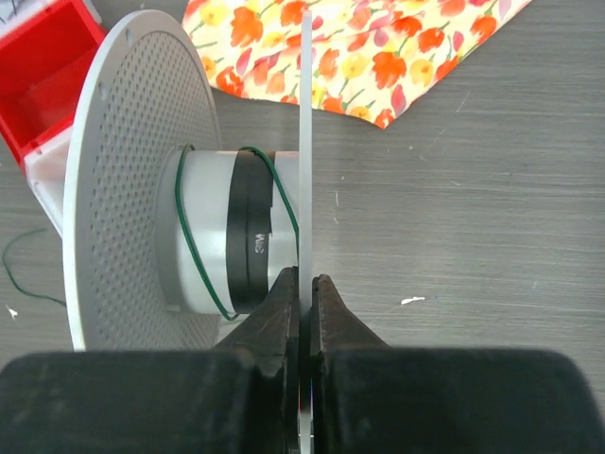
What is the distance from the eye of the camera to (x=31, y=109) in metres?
0.521

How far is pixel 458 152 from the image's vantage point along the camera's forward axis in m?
0.475

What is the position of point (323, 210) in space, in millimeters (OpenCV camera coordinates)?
(26, -20, 490)

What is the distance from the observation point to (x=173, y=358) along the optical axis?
3.5cm

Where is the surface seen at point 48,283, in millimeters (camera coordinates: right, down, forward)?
(-320, 71, 521)

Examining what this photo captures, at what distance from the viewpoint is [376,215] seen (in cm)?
48.4

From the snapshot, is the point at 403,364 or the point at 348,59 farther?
the point at 348,59

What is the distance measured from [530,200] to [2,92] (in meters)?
0.639

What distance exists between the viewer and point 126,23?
14.1cm

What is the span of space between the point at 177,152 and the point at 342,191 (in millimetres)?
323

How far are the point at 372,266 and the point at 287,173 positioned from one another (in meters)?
0.339

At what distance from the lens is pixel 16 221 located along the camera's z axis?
1.725ft

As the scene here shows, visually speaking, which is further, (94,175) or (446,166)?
(446,166)

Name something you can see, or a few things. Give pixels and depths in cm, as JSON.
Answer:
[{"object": "spool", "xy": [128, 189], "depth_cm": 14.2}]

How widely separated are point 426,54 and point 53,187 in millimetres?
458

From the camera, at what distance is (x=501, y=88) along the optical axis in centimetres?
47.0

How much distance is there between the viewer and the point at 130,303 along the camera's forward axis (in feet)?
0.473
